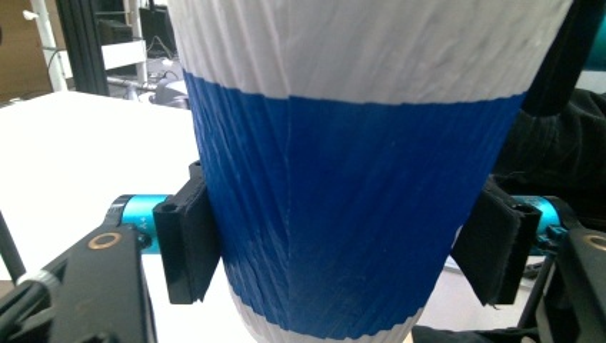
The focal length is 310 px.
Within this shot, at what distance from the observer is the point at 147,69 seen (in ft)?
9.070

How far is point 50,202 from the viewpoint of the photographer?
28.3 centimetres

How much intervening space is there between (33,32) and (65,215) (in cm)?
220.3

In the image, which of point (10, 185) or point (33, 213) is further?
point (10, 185)

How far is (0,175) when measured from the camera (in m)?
0.309

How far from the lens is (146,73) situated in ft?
8.283

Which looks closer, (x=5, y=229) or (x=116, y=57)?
(x=5, y=229)

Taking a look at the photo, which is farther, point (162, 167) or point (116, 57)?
point (116, 57)

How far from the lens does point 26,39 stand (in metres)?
1.789

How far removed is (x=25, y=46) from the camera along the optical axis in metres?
1.804

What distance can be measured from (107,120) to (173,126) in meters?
0.093

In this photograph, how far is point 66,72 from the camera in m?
1.763

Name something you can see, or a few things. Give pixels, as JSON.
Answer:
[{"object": "blue band", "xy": [343, 215]}]

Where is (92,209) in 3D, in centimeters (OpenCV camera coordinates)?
(-19.3, 3.5, 28.1)

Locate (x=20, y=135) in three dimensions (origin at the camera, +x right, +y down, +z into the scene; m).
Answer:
(-0.353, -0.045, 0.384)

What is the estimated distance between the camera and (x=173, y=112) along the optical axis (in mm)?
517

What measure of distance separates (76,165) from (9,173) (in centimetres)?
5.5

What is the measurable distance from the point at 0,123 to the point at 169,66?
9.519 ft
